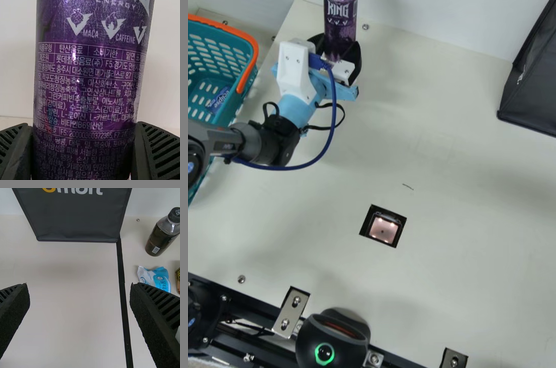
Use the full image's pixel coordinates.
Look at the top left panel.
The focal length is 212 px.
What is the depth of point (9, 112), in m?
0.24
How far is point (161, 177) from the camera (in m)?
0.08
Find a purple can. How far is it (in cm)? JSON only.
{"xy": [86, 91], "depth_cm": 8.8}
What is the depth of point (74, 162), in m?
0.09
